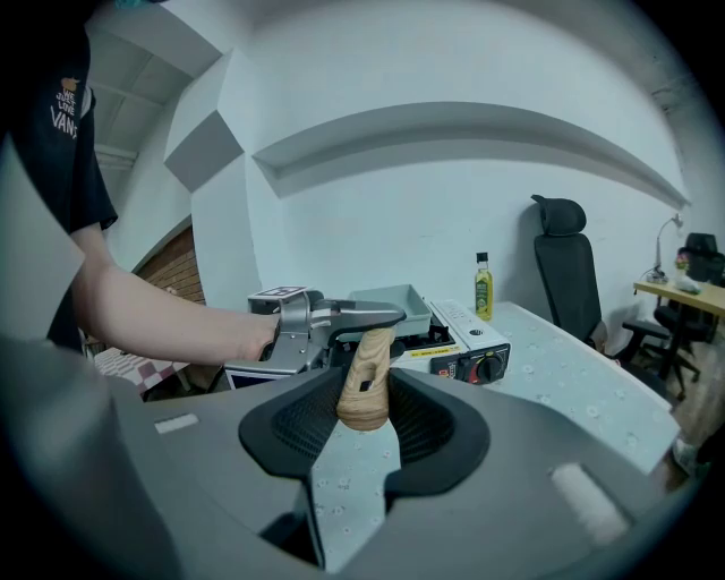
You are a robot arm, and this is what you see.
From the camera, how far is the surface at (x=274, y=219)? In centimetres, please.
63.1 cm.
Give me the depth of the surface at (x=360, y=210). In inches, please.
24.8 in.
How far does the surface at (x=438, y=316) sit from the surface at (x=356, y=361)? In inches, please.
11.8 in.
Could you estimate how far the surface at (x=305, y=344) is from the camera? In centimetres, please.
14.7 cm.
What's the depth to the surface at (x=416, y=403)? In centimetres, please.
7.5 cm.
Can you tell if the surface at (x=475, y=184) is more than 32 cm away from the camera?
Yes.
